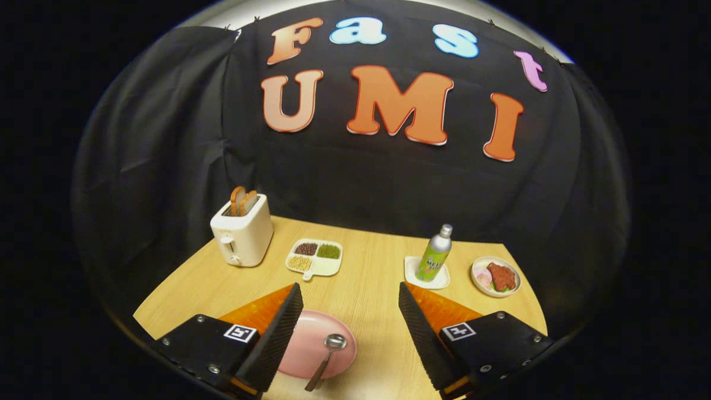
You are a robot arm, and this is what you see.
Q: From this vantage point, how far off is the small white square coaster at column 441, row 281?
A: about 46.7 cm
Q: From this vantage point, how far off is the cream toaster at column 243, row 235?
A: about 43.1 cm
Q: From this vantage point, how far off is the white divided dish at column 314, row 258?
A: about 54.4 cm
